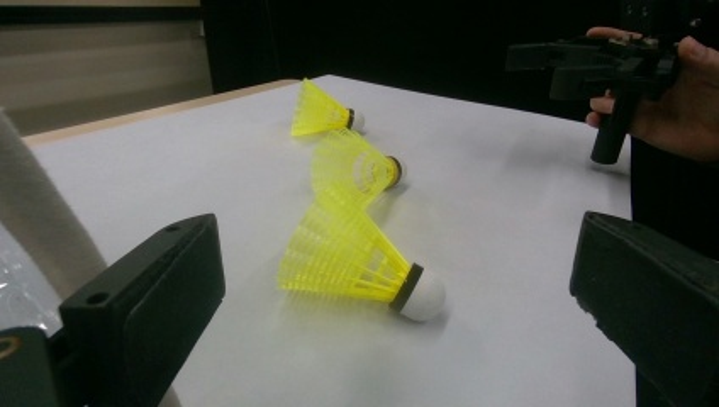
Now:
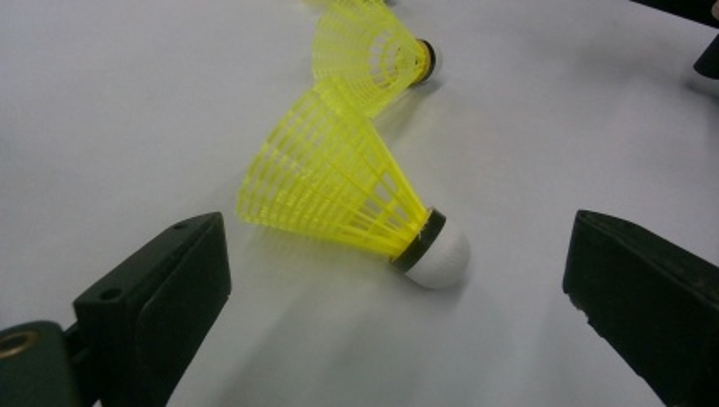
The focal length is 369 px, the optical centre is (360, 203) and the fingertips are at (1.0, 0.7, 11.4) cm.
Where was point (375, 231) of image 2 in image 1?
[377, 281]
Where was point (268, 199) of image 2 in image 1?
[302, 264]
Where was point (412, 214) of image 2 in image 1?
[400, 266]
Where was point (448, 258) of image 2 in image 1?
[429, 293]
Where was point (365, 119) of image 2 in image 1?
[360, 205]
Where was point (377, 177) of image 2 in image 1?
[373, 243]
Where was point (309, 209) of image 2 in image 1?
[329, 268]
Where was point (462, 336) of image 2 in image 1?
[450, 354]
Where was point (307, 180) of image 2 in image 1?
[327, 247]
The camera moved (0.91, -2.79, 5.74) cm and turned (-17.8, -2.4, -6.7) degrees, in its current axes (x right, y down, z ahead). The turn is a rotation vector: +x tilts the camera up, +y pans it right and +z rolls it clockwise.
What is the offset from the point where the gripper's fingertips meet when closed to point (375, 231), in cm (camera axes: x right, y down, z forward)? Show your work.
Match in image 1: (377, 281)
Lens distortion: small
Corrected for the turn = (377, 281) rotated by (17.8, 2.4, 6.7) degrees = (390, 168)
Shift in y = 168 - 231 = -63 px
Pixels from centre = 168 - 203 = -35 px
Depth = (focal length × move down - pixels from centre × move ahead) / shift = (369 × (-2.79) - (-35) × 5.74) / (-63) = (-1029.51 - (-200.9)) / (-63) = -828.61 / (-63) = 13.2 cm
Right of the camera = (x - centre x) × depth / focal length = (375 - 360) × 13.2 / 369 = 0.5 cm
Down from the camera = (y - centre y) × depth / focal length = (231 - 203) × 13.2 / 369 = 1.0 cm
From the fingertips = (right, down, depth) - fingertips = (0.5, 1.0, 13.2) - (1.0, 0.7, 11.4) = (-0.5, 0.3, 1.8) cm
If I closed now, would that point be between the fingertips? no
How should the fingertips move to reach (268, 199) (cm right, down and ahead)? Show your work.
Match in image 1: (302, 264)
Lens distortion: small
Corrected for the turn = (302, 264) rotated by (17.8, 2.4, 6.7) degrees = (318, 142)
Shift in y = 142 - 199 = -57 px
Pixels from centre = 142 - 203 = -61 px
Depth = (focal length × move down - pixels from centre × move ahead) / shift = (369 × (-2.79) - (-61) × 5.74) / (-57) = (-1029.51 - (-350.14)) / (-57) = -679.37 / (-57) = 11.9 cm
Right of the camera = (x - centre x) × depth / focal length = (268 - 360) × 11.9 / 369 = -3.0 cm
Down from the camera = (y - centre y) × depth / focal length = (199 - 203) × 11.9 / 369 = -0.1 cm
From the fingertips = (right, down, depth) - fingertips = (-3.0, -0.1, 11.9) - (1.0, 0.7, 11.4) = (-4.0, -0.8, 0.5) cm
If I closed now, would that point be between the fingertips? maybe
